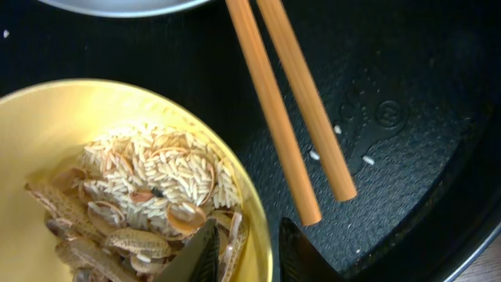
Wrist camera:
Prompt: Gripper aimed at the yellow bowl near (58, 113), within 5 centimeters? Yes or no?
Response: no

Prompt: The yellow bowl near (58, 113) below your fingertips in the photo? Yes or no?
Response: no

